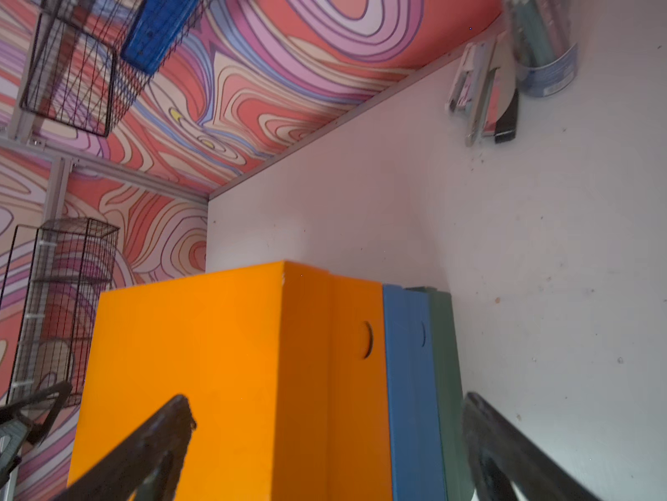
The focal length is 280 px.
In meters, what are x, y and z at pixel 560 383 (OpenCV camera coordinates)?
(0.272, 0.149, 0.341)

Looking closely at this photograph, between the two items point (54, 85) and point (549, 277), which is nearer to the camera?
point (549, 277)

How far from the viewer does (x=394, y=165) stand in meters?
0.529

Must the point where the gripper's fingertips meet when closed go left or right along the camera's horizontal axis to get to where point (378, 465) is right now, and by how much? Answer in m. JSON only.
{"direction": "right", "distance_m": 0.033}

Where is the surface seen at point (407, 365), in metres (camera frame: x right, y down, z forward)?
(0.068, 0.098, 0.259)

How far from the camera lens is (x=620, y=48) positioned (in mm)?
360

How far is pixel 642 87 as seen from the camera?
34.2cm

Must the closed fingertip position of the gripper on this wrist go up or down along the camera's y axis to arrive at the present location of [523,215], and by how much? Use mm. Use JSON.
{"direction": "up", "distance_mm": 96}

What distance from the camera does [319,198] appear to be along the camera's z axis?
24.89 inches

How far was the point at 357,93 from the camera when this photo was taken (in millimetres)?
590

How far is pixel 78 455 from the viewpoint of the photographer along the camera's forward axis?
0.901 feet

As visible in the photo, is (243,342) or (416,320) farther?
(416,320)

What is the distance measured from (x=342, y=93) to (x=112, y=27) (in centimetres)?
39.5

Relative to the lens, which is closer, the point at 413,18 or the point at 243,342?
the point at 243,342

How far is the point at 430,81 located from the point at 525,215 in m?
0.286

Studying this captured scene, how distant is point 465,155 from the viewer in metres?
0.454

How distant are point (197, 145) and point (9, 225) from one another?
43.1cm

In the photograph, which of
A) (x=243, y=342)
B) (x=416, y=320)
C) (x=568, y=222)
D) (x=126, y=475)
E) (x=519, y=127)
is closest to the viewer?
(x=126, y=475)

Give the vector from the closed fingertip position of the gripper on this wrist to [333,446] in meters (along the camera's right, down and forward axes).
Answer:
(0.001, 0.058, 0.072)

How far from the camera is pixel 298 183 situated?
68.3 cm

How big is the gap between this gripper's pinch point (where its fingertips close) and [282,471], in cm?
7.0

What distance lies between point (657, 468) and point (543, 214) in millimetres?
269

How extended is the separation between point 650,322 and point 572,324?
2.55 inches

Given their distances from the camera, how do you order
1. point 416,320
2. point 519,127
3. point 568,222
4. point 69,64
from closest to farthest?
point 416,320 → point 568,222 → point 519,127 → point 69,64

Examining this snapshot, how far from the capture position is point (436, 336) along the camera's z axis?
0.339 metres

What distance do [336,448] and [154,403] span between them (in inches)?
5.40

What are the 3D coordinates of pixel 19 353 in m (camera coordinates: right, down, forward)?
(-0.651, 0.199, 0.569)
